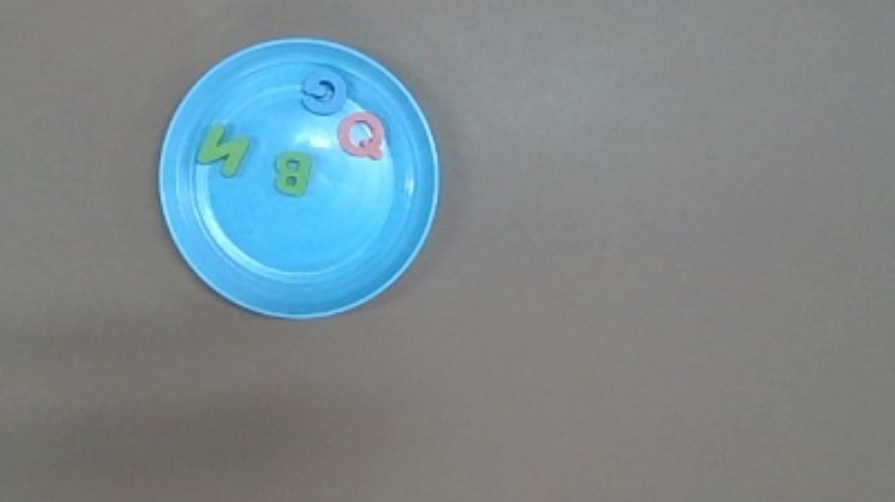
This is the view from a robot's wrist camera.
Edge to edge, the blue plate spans 20.0 cm.
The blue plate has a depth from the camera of 63.4 cm.
